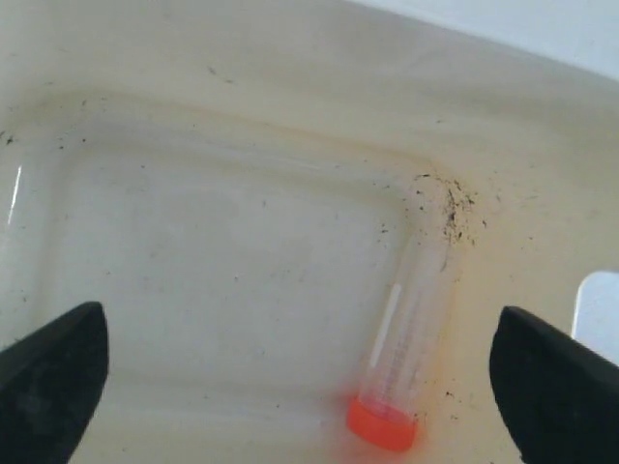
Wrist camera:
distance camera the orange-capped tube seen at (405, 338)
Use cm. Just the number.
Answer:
25.5
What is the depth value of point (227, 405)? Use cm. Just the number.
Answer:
24.5
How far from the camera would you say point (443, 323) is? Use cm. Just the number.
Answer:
25.5
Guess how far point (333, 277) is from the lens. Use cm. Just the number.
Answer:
25.3
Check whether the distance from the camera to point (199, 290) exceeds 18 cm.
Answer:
yes
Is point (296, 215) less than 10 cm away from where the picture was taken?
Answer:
no
